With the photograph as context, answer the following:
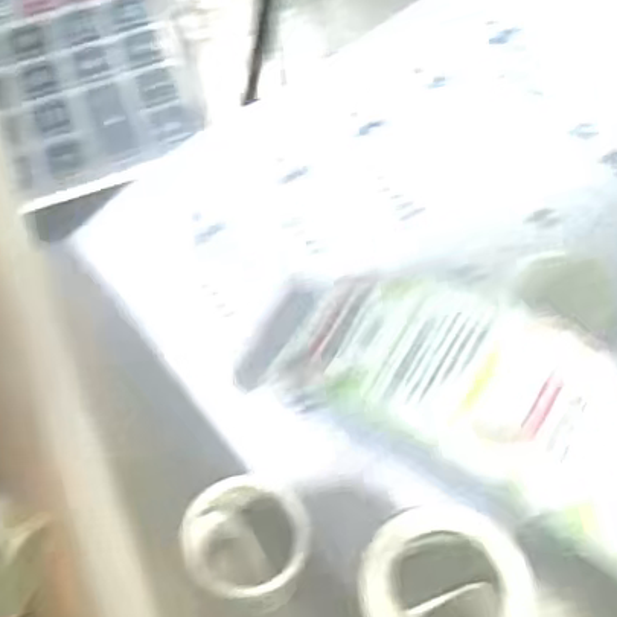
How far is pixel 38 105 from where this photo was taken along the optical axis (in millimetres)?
382

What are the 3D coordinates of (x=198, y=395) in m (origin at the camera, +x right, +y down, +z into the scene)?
(-0.043, 0.034, 0.341)

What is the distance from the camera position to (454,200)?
1.267 feet

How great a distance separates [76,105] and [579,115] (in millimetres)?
226

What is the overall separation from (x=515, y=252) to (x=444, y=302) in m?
0.102

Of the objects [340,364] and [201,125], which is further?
[201,125]

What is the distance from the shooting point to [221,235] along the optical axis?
368 millimetres

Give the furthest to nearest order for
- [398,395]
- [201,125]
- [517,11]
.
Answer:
[517,11] > [201,125] > [398,395]

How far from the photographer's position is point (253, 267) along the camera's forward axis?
1.194ft

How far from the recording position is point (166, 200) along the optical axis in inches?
14.57

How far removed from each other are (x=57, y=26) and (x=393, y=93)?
0.518ft

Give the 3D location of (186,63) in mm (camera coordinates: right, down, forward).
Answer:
(-56, -112, 397)

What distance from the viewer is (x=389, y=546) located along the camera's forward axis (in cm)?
26.8

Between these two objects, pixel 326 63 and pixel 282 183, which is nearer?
pixel 282 183

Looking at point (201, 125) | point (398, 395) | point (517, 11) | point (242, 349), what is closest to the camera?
point (398, 395)

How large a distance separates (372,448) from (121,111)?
18.4cm

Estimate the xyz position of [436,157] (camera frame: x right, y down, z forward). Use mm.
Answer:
(57, -67, 395)

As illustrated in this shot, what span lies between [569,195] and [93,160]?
20.6cm

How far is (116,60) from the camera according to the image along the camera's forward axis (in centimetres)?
39.3

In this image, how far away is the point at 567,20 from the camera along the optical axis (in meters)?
0.430

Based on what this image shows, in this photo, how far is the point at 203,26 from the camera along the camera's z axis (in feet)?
1.337

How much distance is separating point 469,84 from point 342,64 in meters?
0.061

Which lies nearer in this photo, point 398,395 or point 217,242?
point 398,395
